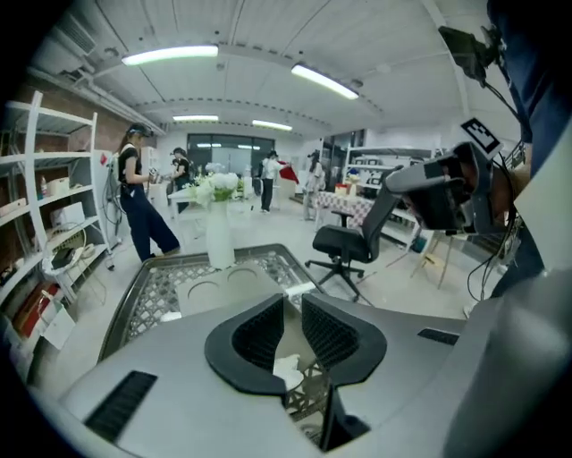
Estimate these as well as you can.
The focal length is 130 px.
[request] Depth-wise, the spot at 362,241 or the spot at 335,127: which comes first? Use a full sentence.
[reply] Measured from the camera, the closer of the spot at 362,241 and the spot at 335,127 is the spot at 362,241.
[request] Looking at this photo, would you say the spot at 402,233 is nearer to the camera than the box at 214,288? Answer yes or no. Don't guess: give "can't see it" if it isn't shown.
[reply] No.
